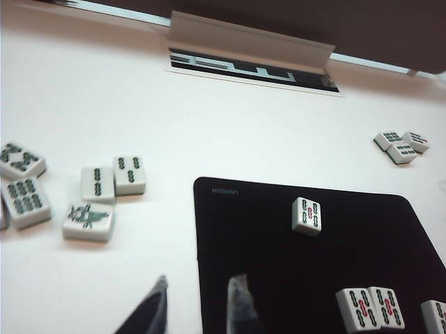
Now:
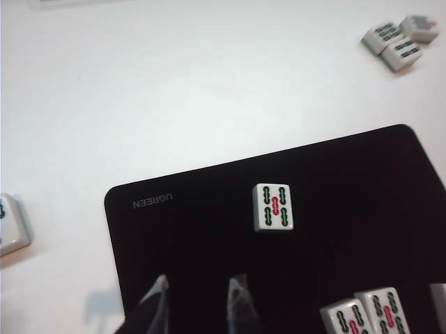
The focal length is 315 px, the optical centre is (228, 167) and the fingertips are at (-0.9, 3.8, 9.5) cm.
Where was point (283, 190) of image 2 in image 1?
[315, 205]
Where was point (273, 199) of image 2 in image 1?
[309, 209]
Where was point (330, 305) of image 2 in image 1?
[344, 290]
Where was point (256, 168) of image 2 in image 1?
[296, 193]
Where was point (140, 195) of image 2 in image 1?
[217, 186]
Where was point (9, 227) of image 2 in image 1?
[140, 175]
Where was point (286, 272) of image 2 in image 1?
[311, 262]
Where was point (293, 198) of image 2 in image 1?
[322, 214]
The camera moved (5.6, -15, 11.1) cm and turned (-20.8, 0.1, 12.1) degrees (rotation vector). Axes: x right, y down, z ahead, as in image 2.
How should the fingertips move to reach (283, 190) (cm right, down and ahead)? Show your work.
In image 1: (315, 205)
Lens distortion: small
Corrected for the turn = (315, 205) rotated by (20.8, -0.1, -12.1) degrees = (311, 70)
Parallax in y = 70 - 190 = -120 px
Pixels from centre = 70 - 167 = -97 px
Depth = (focal length × move down - pixels from centre × move ahead) / parallax = (315 × (-15) - (-97) × 11.1) / (-120) = (-4725 - (-1076.7)) / (-120) = -3648.3 / (-120) = 30.4 cm
Right of the camera = (x - centre x) × depth / focal length = (283 - 228) × 30.4 / 315 = 5.3 cm
Down from the camera = (y - centre y) × depth / focal length = (190 - 167) × 30.4 / 315 = 2.2 cm
From the fingertips = (right, down, depth) - fingertips = (5.3, 2.2, 30.4) - (-0.9, 3.8, 9.5) = (6.2, -1.6, 20.9) cm
Between the fingers? no
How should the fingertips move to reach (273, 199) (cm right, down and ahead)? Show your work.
In image 1: (309, 209)
Lens distortion: small
Corrected for the turn = (309, 209) rotated by (20.8, -0.1, -12.1) degrees = (305, 75)
Parallax in y = 75 - 199 = -124 px
Pixels from centre = 75 - 167 = -92 px
Depth = (focal length × move down - pixels from centre × move ahead) / parallax = (315 × (-15) - (-92) × 11.1) / (-124) = (-4725 - (-1021.2)) / (-124) = -3703.8 / (-124) = 29.9 cm
Right of the camera = (x - centre x) × depth / focal length = (273 - 228) × 29.9 / 315 = 4.3 cm
Down from the camera = (y - centre y) × depth / focal length = (199 - 167) × 29.9 / 315 = 3.0 cm
From the fingertips = (right, down, depth) - fingertips = (4.3, 3.0, 29.9) - (-0.9, 3.8, 9.5) = (5.2, -0.8, 20.4) cm
Between the fingers? no
